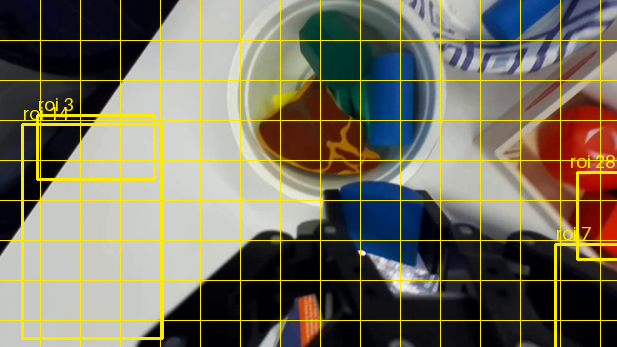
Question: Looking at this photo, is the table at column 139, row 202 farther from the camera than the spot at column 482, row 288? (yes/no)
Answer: Yes

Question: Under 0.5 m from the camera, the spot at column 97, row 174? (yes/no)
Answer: Yes

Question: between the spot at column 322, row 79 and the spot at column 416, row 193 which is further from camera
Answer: The spot at column 322, row 79

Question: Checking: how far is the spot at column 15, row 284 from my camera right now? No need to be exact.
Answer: Around 0.42 m

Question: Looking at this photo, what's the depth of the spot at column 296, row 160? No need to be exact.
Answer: Around 0.27 m

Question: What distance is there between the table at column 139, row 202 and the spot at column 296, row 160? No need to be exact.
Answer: Around 0.19 m

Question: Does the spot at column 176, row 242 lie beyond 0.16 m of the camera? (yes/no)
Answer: Yes

